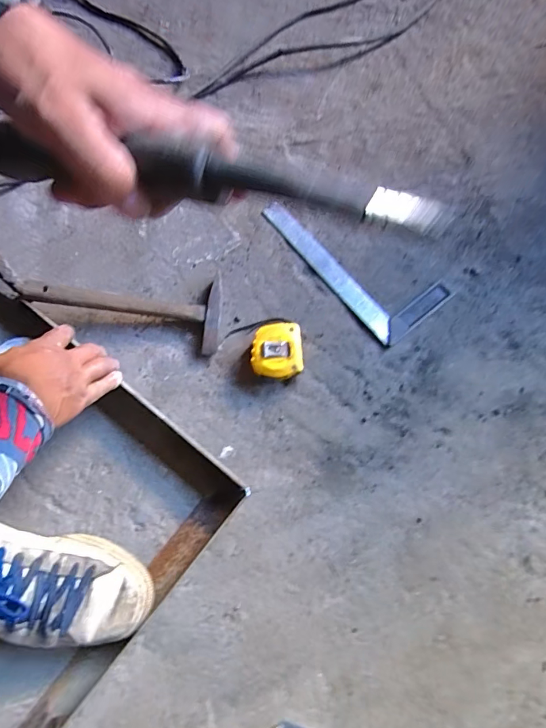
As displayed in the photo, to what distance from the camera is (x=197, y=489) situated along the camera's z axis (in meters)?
0.49

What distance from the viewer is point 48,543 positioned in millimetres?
425

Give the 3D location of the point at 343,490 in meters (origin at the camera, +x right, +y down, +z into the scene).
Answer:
(0.080, 0.145, 0.498)

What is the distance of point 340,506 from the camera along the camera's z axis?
1.618 feet

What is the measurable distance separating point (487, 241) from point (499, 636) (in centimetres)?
46.8

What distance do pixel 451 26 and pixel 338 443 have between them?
66.0 cm

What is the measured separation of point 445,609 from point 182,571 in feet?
0.95

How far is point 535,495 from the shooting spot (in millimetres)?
507

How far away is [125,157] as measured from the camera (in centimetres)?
21.5

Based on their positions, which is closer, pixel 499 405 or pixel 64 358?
pixel 64 358

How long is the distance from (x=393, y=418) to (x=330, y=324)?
13.7 centimetres

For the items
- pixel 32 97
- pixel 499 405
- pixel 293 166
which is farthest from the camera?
pixel 293 166

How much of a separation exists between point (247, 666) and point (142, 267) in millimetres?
480

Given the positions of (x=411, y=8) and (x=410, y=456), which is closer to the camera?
(x=410, y=456)

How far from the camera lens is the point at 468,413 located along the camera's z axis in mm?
521

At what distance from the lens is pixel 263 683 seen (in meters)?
0.45

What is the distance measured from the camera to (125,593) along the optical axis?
0.43m

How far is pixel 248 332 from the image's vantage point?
0.53 m

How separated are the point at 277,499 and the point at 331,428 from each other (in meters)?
0.10

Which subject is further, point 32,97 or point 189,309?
point 189,309

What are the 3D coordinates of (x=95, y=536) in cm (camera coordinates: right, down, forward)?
(-19.9, 19.3, 46.8)

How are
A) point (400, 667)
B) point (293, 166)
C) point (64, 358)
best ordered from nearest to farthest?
1. point (64, 358)
2. point (400, 667)
3. point (293, 166)

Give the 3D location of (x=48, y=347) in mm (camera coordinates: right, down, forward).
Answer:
(-220, -16, 405)
